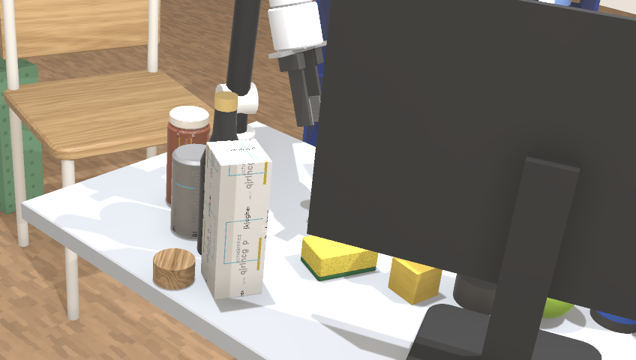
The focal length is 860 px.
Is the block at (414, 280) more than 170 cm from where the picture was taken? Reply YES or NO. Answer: NO.
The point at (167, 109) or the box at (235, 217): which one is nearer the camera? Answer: The box at (235, 217).
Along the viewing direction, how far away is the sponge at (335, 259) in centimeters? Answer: Around 115.2 cm.
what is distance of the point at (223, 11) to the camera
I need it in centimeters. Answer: Around 460.2 cm.
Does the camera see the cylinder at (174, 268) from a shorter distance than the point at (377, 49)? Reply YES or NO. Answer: NO.
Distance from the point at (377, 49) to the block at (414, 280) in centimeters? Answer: Around 33.8 cm.
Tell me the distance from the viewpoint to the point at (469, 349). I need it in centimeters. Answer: Around 103.9 cm.
